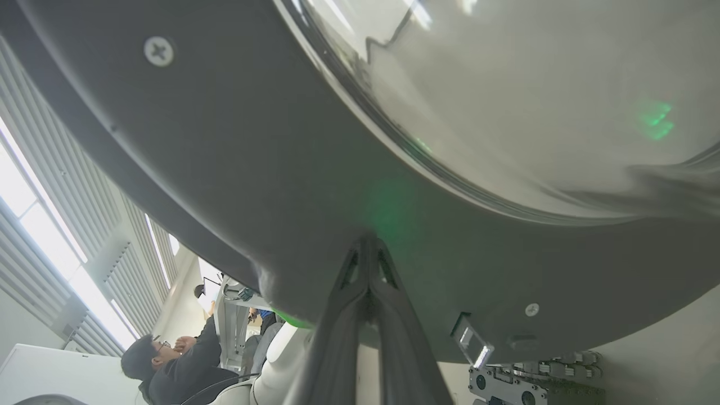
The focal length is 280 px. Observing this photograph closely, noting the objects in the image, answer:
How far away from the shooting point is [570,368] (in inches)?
15.65
